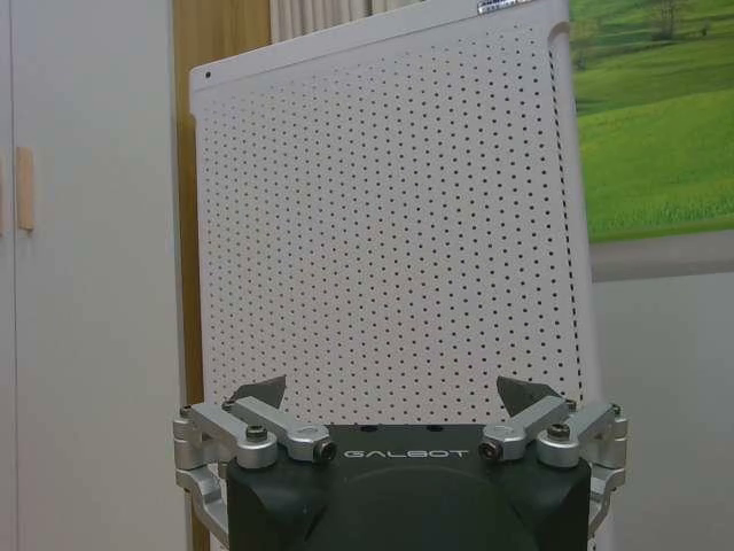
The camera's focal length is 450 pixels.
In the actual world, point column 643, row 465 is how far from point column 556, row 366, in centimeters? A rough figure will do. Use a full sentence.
The distance of point column 643, row 465 from point column 556, row 366 is about 62 centimeters.
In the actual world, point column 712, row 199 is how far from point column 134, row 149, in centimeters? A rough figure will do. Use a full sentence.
The distance of point column 712, row 199 from point column 134, row 149 is about 110 centimeters.
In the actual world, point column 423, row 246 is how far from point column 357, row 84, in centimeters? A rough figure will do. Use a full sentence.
The distance of point column 423, row 246 from point column 357, row 84 is about 24 centimeters.
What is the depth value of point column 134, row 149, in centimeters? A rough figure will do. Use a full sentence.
In this image, the depth of point column 134, row 149 is roughly 77 centimeters.
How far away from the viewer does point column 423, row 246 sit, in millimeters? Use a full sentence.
The camera is separated from point column 423, row 246 by 565 millimeters.
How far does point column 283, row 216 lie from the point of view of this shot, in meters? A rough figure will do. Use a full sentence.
The z-distance from the camera to point column 283, row 216 is 0.64 meters.
